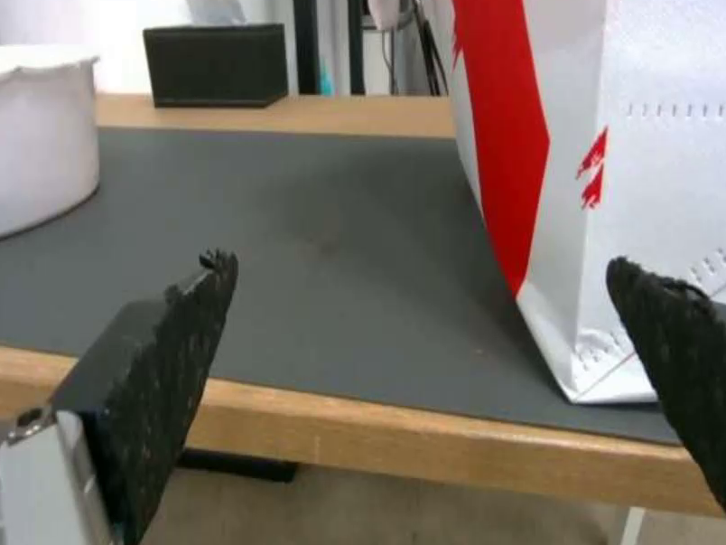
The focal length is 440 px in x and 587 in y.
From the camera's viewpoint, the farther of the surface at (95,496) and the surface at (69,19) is the surface at (69,19).
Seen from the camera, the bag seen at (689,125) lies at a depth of 0.162m.
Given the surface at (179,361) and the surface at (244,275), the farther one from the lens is the surface at (244,275).
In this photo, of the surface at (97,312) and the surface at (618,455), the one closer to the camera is the surface at (618,455).
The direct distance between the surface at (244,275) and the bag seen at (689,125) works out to 0.258m.
